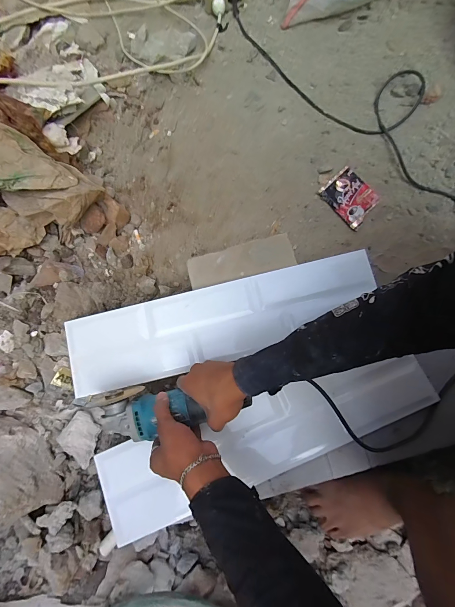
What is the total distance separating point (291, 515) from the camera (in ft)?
1.687

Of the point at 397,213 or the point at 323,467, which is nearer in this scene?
the point at 323,467

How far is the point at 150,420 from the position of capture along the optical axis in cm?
45.4

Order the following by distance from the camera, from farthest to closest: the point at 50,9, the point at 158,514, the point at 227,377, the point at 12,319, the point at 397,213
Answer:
the point at 50,9 → the point at 397,213 → the point at 12,319 → the point at 158,514 → the point at 227,377

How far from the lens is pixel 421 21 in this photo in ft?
2.085

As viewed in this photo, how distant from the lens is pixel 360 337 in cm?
35.9

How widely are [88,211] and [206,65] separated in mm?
470

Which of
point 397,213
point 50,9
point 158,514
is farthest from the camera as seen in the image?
point 50,9

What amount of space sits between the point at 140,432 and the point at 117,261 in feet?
1.209

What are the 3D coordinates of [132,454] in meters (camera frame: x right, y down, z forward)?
(-0.168, 0.267, 0.506)

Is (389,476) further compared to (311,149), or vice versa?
(311,149)

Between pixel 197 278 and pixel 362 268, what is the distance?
0.315 meters

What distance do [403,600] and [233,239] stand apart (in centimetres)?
73.7

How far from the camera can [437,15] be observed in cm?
62.5

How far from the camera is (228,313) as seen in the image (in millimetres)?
535

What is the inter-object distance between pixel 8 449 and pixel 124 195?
0.557 metres

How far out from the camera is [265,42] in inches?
28.07

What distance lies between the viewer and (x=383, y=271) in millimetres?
614

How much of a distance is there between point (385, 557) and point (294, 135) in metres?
0.863

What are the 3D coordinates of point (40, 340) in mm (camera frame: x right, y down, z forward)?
(-355, 69, 543)

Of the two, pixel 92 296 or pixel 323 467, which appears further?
pixel 92 296

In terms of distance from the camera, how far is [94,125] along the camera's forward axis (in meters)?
0.694

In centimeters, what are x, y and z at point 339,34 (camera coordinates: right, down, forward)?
(27.0, -64.7, 68.8)
